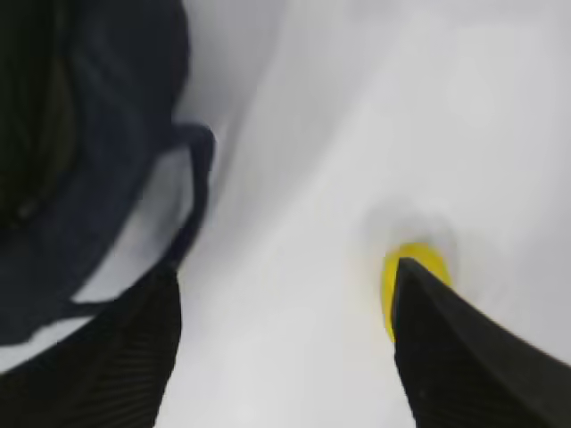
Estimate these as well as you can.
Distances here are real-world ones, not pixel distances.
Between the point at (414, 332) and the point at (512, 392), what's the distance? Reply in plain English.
Looks like 1.5 inches.
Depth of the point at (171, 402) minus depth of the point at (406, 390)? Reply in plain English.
I'd say 8.8 inches.
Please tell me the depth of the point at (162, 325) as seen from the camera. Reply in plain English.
Roughly 4.1 inches.
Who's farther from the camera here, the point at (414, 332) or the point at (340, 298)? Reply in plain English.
The point at (340, 298) sits farther back.
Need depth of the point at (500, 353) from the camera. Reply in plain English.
The camera is 3.0 inches from the point at (500, 353).
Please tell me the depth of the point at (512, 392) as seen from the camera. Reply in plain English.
Approximately 2.5 inches.
